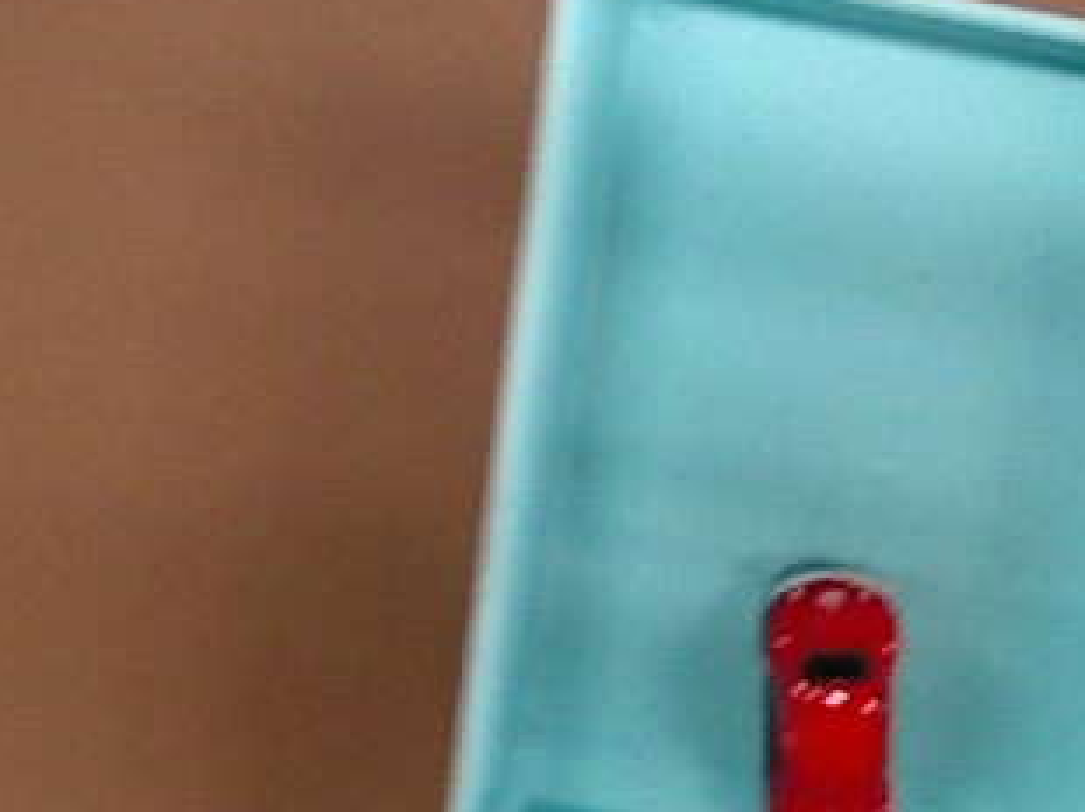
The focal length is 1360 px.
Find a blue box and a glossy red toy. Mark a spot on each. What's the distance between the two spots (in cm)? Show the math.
Blue box: pixel (1030, 316), depth ≈ 44.8 cm
Glossy red toy: pixel (834, 631), depth ≈ 45.7 cm
Offset in the image plane ≈ 12.4 cm
Depth offset = 45.7 - 44.8 = 0.9 cm
Total distance = sqrt(offset in the image plane^2 + depth offset^2) = sqrt(12.4^2 + 0.9^2) = 12.4 cm
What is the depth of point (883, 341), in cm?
45.2
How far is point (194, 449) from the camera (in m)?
0.465
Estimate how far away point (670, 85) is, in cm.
43.1
